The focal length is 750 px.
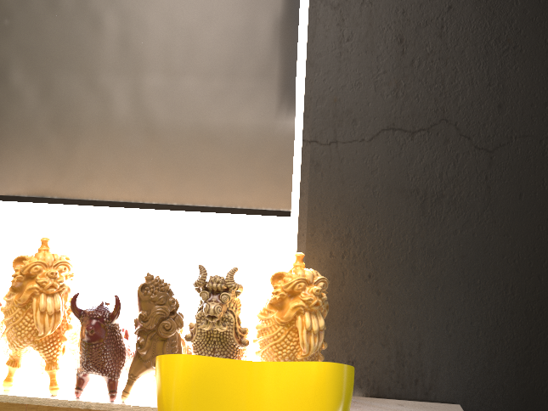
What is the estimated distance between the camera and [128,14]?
373cm

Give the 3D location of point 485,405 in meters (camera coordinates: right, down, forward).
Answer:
(0.93, 0.88, 3.43)

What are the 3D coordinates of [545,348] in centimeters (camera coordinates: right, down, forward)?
(119, 63, 340)

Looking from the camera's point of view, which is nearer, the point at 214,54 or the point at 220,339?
the point at 220,339

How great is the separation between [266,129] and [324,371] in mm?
1563

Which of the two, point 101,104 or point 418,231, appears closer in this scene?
point 418,231

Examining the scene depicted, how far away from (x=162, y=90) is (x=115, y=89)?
244mm

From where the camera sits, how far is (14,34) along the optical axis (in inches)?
148

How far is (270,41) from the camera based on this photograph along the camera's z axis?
3.69 m

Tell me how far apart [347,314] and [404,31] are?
4.32 feet

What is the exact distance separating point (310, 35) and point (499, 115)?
0.98 metres

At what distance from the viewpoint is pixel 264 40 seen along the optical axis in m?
3.69

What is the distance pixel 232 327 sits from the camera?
10.1ft

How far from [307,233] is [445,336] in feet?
2.50

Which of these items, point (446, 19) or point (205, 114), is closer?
point (446, 19)

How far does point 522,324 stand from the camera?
341 cm

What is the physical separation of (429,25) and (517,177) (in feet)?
2.62

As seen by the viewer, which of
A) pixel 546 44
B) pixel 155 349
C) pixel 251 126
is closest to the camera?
pixel 155 349

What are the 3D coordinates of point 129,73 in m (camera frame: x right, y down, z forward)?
(-0.73, -0.67, 3.74)

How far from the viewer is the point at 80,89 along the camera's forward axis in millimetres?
3751

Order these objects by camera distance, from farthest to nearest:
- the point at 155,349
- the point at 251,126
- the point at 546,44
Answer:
the point at 251,126, the point at 546,44, the point at 155,349

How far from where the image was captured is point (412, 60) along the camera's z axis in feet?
11.2

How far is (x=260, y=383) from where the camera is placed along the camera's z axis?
2.46 meters
